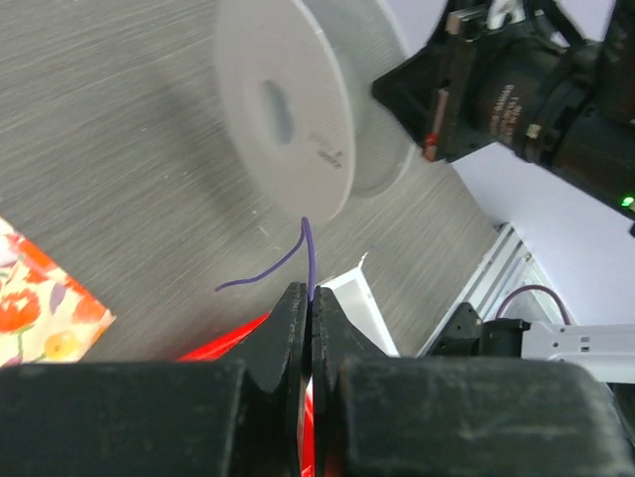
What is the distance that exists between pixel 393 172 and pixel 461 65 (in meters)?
0.135

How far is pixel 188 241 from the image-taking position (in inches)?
18.34

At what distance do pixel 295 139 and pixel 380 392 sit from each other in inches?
13.02

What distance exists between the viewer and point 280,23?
11.53 inches

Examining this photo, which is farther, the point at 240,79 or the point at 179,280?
the point at 179,280

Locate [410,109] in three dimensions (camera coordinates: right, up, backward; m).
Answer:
(0.067, 0.092, -0.308)

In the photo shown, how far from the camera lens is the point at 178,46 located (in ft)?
1.705

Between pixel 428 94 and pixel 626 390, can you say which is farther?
pixel 626 390

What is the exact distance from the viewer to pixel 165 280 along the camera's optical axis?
443 mm

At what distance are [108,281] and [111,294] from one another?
13 millimetres

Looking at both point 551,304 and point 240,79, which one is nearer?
point 240,79

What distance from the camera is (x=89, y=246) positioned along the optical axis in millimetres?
413

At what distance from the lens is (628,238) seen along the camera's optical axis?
67.3cm

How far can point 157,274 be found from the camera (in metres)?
0.440

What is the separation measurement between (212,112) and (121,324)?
0.881 ft

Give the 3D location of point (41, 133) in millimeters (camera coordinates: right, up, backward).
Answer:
(-271, 103, -415)

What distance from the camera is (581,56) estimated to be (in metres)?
0.209
